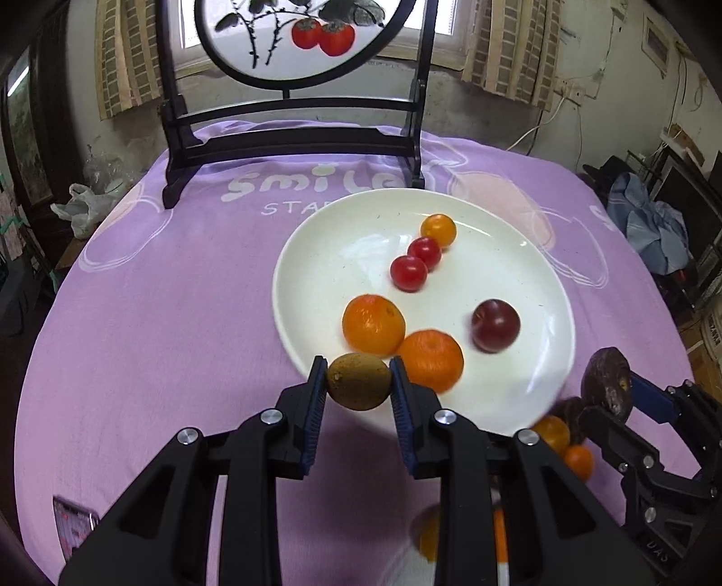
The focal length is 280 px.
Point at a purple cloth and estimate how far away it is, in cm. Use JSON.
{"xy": [159, 336], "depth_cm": 19.2}
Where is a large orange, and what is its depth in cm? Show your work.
Position in the image: (374, 326)
Edges: (342, 317), (405, 331)
Apparent size = sqrt((405 - 342)**2 + (331 - 317)**2) = 65 px
Actual size ~ 4.1 cm
Distance = focal length * actual size / apparent size = 280 * 4.1 / 65 = 17.7 cm
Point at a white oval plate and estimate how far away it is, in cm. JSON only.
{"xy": [337, 257], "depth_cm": 24.7}
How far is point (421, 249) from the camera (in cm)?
23.0
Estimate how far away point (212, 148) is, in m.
0.325
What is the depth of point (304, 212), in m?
0.286
